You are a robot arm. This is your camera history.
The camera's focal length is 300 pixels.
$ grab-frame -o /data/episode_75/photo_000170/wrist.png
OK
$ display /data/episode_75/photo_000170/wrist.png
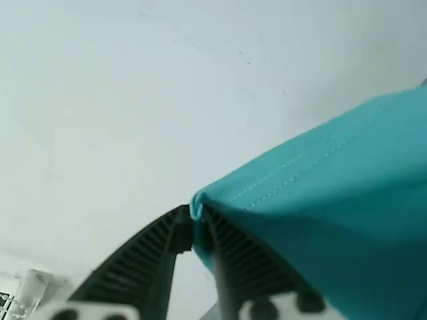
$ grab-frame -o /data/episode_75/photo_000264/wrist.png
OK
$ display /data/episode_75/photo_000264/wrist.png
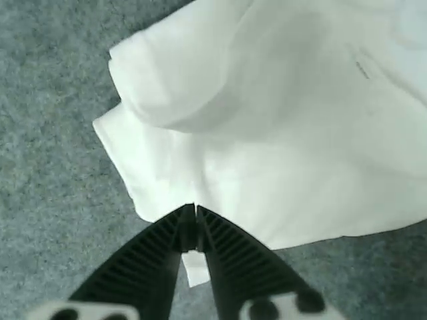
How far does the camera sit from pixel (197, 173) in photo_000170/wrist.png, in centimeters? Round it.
36 centimeters.
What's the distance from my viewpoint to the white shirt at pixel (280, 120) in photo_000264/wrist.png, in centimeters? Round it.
17 centimeters.
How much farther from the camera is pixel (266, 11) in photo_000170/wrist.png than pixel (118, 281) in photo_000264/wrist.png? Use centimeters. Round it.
20 centimeters.
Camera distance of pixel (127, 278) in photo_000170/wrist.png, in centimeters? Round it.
9 centimeters.
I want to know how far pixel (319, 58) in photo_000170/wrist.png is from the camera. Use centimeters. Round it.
32 centimeters.
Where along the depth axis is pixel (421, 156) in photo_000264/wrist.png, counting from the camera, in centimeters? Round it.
17 centimeters.
